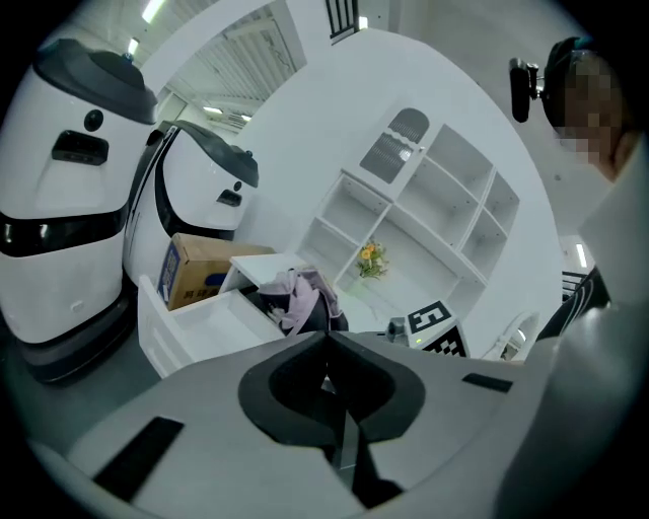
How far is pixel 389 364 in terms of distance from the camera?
0.061 metres

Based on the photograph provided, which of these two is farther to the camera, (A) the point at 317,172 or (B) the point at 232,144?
(B) the point at 232,144

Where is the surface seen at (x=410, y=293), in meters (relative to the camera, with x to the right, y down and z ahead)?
(0.560, 0.231, 0.926)

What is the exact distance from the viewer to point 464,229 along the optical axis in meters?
0.641

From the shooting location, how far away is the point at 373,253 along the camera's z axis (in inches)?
30.08

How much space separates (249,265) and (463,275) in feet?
3.785

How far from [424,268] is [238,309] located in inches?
41.32

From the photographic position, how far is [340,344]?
0.288 ft

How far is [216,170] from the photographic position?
533 mm

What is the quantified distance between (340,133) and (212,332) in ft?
4.454

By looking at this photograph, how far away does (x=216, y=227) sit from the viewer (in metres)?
0.708

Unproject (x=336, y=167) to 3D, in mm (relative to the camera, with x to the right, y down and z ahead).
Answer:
(73, -633, 970)

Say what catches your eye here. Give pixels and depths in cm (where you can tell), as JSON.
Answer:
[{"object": "drawer", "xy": [198, 327], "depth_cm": 34.3}, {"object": "umbrella", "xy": [299, 295]}]

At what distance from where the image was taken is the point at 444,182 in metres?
0.695

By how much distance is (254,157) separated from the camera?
1069mm

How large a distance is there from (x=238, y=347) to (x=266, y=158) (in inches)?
50.26

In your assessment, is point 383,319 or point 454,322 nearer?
point 454,322

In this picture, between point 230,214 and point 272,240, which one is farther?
point 272,240
